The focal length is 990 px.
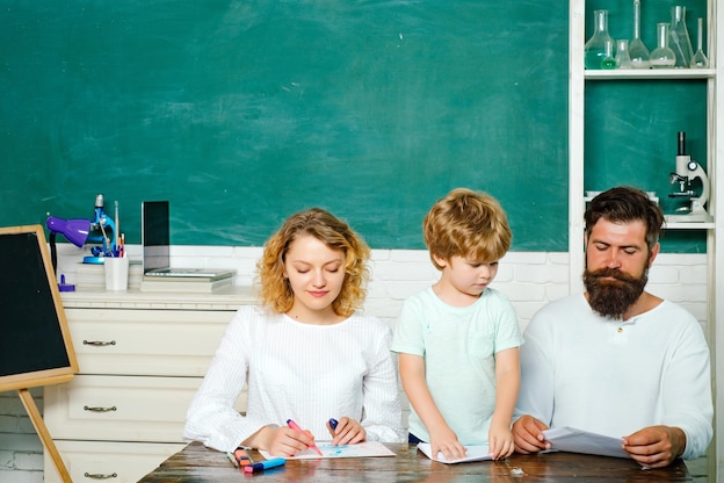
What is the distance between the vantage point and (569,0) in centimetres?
376

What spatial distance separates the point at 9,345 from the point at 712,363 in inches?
99.4

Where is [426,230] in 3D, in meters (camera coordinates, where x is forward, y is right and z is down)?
(2.24, 0.15, -0.03)

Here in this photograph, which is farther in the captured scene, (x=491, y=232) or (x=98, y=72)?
(x=98, y=72)

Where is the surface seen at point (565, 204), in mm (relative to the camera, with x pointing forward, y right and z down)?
(3811, 787, -141)

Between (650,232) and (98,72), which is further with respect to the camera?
(98,72)

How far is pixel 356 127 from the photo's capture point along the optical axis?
389 cm

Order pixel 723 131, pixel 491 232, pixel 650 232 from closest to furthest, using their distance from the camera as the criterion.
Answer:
1. pixel 491 232
2. pixel 650 232
3. pixel 723 131

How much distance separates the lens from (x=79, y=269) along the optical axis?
3834mm

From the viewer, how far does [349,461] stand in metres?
2.02

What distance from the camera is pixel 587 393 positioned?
2.55 meters

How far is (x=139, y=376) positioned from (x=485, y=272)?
182 centimetres

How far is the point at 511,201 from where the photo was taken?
383cm

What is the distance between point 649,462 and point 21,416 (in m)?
2.95

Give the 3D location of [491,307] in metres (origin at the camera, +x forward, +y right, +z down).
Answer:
(2.24, 0.29, 0.15)

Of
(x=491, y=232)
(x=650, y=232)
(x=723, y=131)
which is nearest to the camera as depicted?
(x=491, y=232)

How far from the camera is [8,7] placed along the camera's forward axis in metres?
4.05

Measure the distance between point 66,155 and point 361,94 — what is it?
48.8 inches

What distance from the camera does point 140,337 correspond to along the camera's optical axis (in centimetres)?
357

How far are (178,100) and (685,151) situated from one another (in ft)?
6.50

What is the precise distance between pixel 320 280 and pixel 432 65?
1.72 meters

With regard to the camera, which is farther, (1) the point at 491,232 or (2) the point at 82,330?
(2) the point at 82,330

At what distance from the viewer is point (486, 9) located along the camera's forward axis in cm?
382
